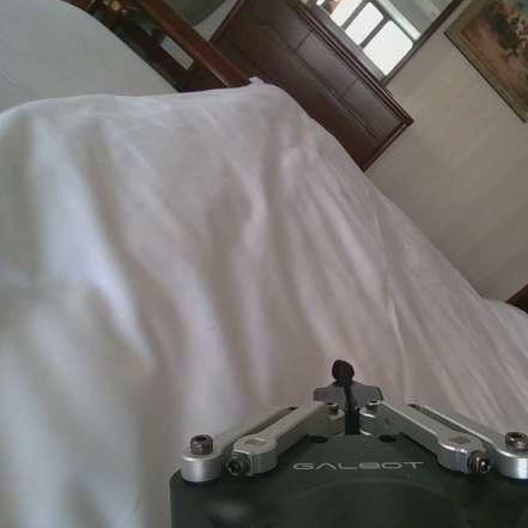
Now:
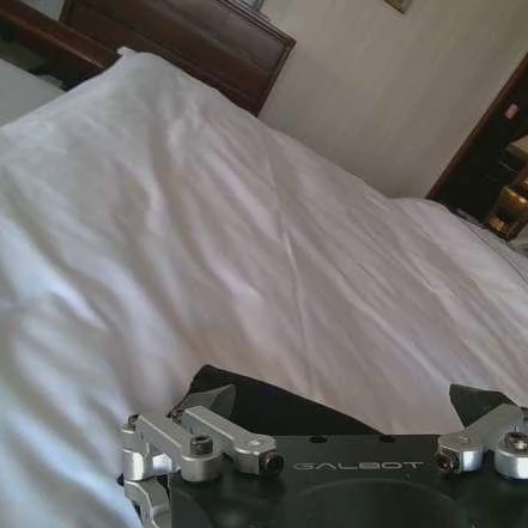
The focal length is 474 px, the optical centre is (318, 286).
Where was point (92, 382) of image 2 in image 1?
[97, 456]
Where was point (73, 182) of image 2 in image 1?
[171, 161]
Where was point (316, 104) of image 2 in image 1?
[414, 186]
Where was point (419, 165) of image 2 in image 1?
[502, 272]
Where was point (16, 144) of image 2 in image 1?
[122, 108]
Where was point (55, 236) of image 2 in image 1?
[127, 211]
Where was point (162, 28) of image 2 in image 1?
[291, 78]
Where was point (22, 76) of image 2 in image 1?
[153, 75]
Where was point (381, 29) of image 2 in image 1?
[499, 131]
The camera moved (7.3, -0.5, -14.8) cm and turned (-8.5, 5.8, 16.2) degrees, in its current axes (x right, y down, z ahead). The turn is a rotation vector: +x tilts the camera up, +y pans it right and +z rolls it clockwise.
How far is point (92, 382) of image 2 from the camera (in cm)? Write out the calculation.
In image 1: (97, 456)
Lens distortion: small
Without the rotation = (97, 456) rotated by (8.5, -5.8, -16.2) degrees = (97, 447)
Shift in y = 447 − 382 = 65 px
Pixels from centre = 447 − 286 = 161 px
Depth = (focal length × move down − pixels from centre × move ahead) / shift = (474 × (-0.5) − 161 × (-14.8)) / 65 = (-237 − (-2382.8)) / 65 = 2145.8 / 65 = 33.0 cm
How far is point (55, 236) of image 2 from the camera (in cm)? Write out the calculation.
In image 1: (127, 211)
Lens distortion: small
Without the rotation = (127, 211) rotated by (8.5, -5.8, -16.2) degrees = (38, 201)
Shift in y = 201 − 236 = -35 px
Pixels from centre = 201 − 286 = -85 px
Depth = (focal length × move down − pixels from centre × move ahead) / shift = (474 × (-0.5) − (-85) × (-14.8)) / (-35) = (-237 − 1258) / (-35) = -1495 / (-35) = 42.7 cm
